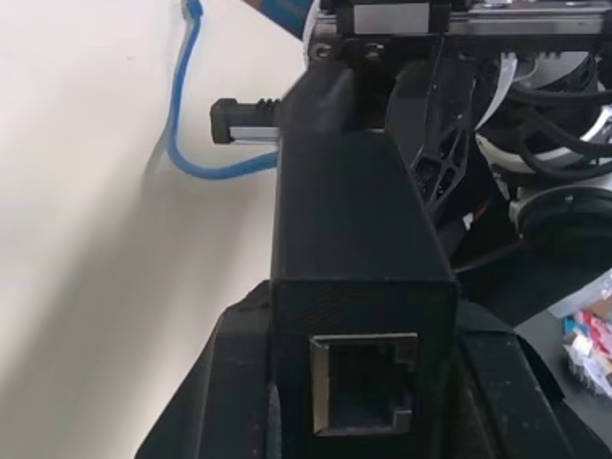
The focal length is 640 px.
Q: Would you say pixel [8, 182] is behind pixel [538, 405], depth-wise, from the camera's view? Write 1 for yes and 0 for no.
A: 1
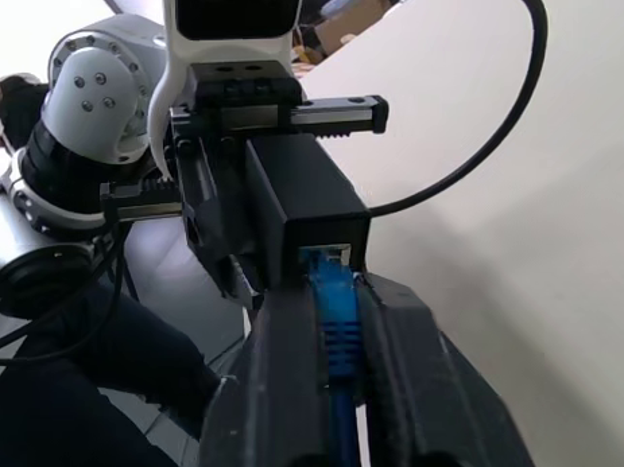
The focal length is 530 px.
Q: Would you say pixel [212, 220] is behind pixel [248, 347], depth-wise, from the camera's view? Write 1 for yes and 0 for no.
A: 1
